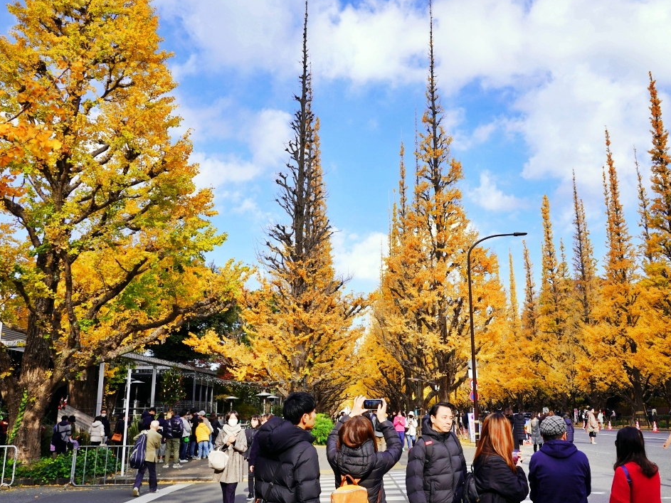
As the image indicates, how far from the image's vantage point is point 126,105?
13.8m

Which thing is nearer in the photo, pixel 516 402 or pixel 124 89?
pixel 124 89

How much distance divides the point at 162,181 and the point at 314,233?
1123 centimetres

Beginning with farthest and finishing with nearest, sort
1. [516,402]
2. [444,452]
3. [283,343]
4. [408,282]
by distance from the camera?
1. [516,402]
2. [408,282]
3. [283,343]
4. [444,452]

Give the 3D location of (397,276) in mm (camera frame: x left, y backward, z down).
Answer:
(-3188, -26932, 1285)

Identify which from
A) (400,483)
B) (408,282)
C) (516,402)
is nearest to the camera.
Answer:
(400,483)

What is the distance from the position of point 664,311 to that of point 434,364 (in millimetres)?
16165

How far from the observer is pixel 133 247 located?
48.3ft

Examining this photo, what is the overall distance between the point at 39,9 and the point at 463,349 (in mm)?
19422

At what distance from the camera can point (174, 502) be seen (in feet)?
33.4

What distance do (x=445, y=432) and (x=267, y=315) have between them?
19.2m

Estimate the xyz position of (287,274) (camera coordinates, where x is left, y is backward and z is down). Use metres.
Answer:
(1.96, -22.55, 1.00)

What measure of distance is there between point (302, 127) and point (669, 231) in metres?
23.2

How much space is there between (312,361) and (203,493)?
38.8 ft

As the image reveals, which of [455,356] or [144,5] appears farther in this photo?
[455,356]

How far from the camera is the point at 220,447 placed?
31.7ft

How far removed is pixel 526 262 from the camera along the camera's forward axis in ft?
190

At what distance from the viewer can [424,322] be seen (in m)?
24.8

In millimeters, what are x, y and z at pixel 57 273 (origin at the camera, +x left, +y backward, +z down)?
(6919, -13943, 568)

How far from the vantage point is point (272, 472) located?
3901 mm

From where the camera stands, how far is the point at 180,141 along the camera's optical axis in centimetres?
1409

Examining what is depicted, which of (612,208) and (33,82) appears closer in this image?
(33,82)

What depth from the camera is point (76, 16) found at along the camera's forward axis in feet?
48.8
